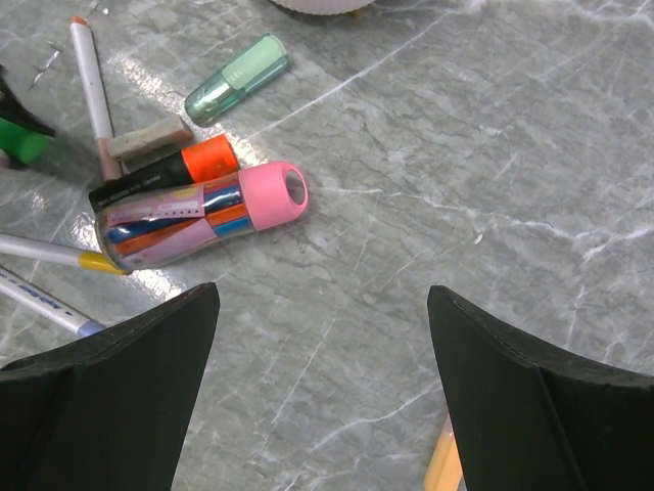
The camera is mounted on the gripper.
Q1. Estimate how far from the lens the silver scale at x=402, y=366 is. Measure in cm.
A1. no silver scale in this image

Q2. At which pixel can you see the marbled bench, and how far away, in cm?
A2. x=460, y=153, 30.8 cm

